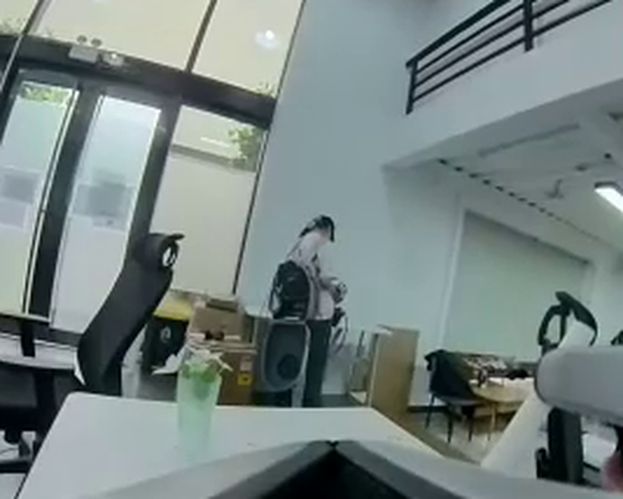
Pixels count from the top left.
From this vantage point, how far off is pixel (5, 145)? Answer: roughly 251.6 cm
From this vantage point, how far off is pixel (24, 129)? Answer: roughly 257.2 cm
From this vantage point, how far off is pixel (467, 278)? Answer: roughly 381.3 cm
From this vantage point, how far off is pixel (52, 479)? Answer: roughly 33.4 cm
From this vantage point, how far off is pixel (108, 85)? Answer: roughly 281.0 cm
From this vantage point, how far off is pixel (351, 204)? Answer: roughly 333.0 cm
